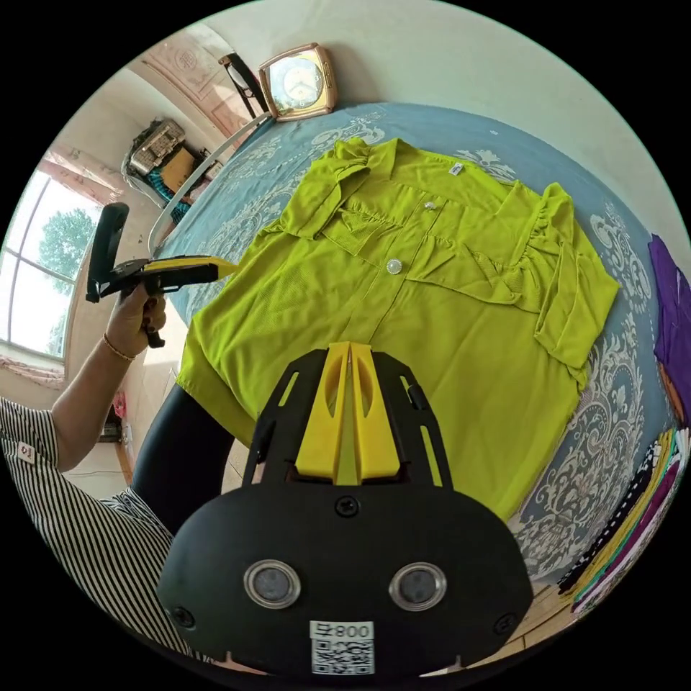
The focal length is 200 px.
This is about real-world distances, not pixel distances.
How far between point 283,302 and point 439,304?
0.298 m

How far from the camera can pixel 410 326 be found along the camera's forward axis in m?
0.316

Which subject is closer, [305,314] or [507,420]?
[507,420]

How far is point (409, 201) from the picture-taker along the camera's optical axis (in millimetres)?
360

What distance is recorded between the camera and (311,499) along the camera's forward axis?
0.046 metres

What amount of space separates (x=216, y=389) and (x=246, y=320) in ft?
0.609

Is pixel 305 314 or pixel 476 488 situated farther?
pixel 305 314

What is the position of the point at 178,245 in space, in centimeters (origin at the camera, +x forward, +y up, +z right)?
(69.4, 51.1, -81.5)

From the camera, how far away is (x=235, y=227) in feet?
1.807

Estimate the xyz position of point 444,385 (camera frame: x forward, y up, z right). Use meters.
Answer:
(0.280, -0.052, 0.147)

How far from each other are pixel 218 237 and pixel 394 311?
0.684 meters

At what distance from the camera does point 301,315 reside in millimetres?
382

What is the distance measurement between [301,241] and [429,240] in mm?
280

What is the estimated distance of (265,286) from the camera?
421 mm

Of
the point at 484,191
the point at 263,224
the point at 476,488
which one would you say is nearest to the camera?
the point at 476,488

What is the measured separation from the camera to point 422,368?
0.971 ft

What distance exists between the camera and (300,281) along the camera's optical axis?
398 millimetres

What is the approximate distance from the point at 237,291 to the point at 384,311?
35.6 cm

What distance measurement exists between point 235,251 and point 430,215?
53.9 cm

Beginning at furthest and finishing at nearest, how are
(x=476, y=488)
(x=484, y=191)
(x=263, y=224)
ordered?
(x=263, y=224), (x=484, y=191), (x=476, y=488)

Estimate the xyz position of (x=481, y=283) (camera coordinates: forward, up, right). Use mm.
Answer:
(285, 113, 227)

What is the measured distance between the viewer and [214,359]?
1.404 feet

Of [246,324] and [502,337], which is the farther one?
[246,324]
